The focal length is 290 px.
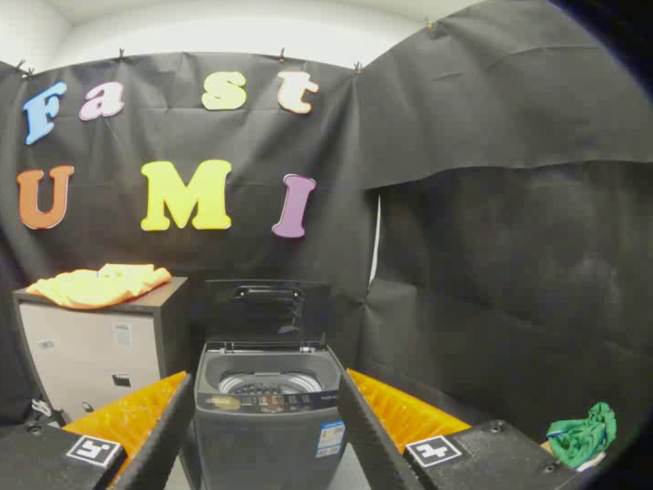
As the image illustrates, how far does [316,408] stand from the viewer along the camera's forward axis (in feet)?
1.74

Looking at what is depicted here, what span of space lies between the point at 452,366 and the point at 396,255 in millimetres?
507

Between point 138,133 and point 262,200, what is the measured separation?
1.989 feet

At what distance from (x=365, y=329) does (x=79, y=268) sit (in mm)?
1215

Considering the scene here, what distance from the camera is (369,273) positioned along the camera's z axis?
3.876 ft

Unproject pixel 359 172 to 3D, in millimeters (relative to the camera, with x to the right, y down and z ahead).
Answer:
(146, -342, 1182)

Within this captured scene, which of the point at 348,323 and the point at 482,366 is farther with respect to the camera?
the point at 348,323

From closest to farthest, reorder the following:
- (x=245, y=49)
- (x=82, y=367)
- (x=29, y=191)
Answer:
1. (x=82, y=367)
2. (x=29, y=191)
3. (x=245, y=49)

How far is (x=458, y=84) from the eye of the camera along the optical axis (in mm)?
744

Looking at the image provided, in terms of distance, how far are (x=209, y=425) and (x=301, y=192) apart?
3.265 feet

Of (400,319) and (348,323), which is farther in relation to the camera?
(348,323)

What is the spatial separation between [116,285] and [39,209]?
0.80 metres

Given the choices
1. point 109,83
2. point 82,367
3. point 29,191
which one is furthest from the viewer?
point 109,83

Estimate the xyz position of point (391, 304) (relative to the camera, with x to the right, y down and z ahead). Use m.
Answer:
(0.254, 0.253, 1.079)

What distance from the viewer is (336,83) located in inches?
45.94

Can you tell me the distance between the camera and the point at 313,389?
2.360ft

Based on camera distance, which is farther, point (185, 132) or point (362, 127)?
point (362, 127)

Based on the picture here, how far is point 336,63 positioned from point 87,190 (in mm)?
1294

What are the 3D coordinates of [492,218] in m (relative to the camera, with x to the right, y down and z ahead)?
(0.494, -0.096, 0.756)

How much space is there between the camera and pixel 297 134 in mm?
1144

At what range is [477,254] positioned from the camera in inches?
31.50

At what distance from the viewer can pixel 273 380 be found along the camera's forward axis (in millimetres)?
726

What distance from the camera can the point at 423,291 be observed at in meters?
0.98
